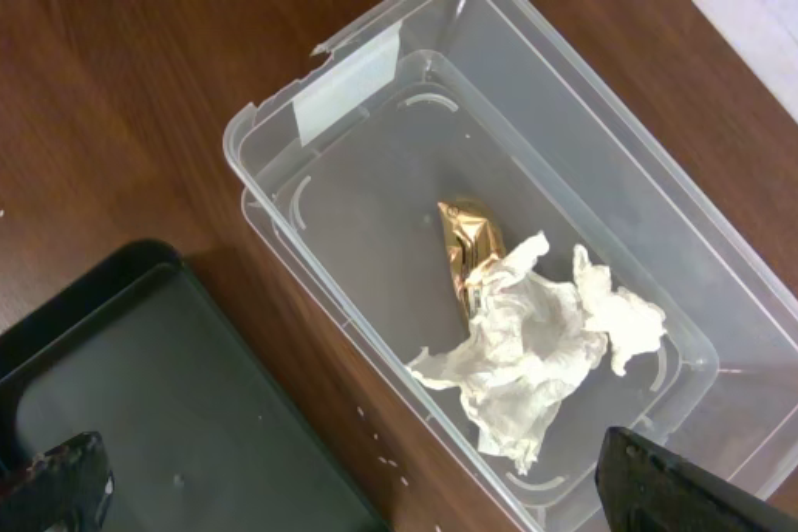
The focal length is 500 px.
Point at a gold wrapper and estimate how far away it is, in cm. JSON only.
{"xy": [472, 232], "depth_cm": 33.3}
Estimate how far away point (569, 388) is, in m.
0.316
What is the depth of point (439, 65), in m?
0.374
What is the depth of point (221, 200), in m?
0.357
